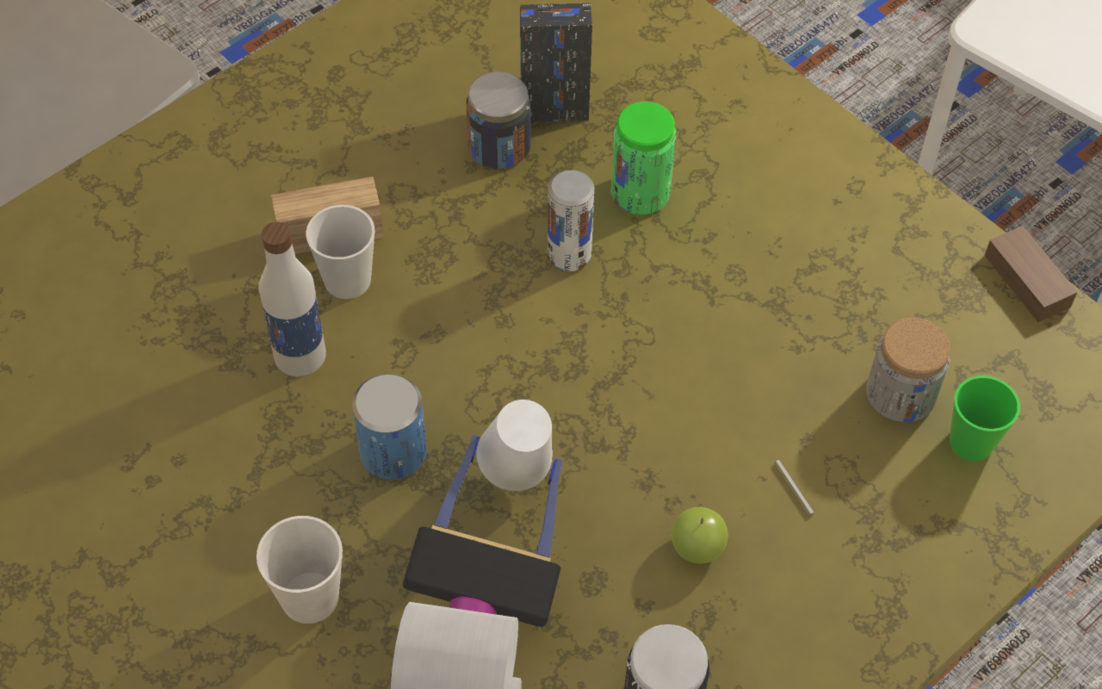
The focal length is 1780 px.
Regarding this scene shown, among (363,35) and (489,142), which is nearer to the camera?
(489,142)

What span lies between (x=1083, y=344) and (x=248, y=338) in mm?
973

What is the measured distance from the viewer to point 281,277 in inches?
74.96

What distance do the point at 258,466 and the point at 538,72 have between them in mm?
597

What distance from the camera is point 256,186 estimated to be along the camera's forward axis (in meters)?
2.196

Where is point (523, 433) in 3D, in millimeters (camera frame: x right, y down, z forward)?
(-28, 93, 1851)

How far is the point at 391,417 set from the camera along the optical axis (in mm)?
1884

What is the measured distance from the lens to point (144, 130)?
2.245 metres

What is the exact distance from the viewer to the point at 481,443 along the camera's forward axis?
1.913 meters

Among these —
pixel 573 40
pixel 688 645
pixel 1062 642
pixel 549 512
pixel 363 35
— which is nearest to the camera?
pixel 688 645

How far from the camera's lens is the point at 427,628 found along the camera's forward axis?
1547 millimetres

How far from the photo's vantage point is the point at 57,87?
9.097 ft

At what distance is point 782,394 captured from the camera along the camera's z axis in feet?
6.670

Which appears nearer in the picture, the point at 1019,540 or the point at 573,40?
the point at 1019,540

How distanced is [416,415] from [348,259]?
0.234 m

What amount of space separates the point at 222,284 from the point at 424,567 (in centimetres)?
49.9

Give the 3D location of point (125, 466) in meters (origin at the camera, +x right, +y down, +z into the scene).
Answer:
(-0.472, 0.135, 1.974)

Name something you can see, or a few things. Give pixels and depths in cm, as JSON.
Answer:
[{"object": "block", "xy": [1030, 274], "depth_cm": 209.2}]
